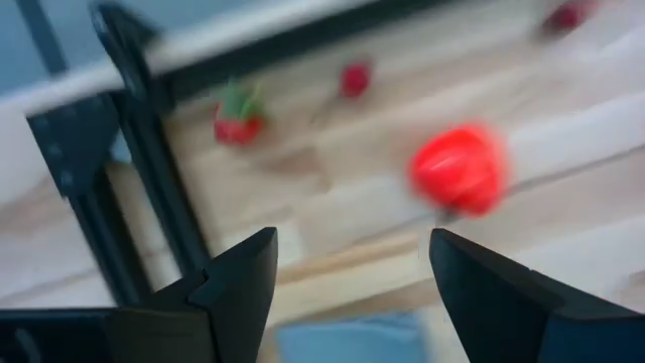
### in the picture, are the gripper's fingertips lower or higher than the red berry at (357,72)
lower

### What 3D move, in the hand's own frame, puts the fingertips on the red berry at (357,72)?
1.2 cm to the right, 5.2 cm up, 14.4 cm forward

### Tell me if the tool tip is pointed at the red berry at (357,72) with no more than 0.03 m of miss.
no

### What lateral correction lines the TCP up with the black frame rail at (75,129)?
18.0 cm to the left

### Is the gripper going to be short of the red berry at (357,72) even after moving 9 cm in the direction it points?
yes

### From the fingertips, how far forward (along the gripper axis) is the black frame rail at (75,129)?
roughly 12.2 cm

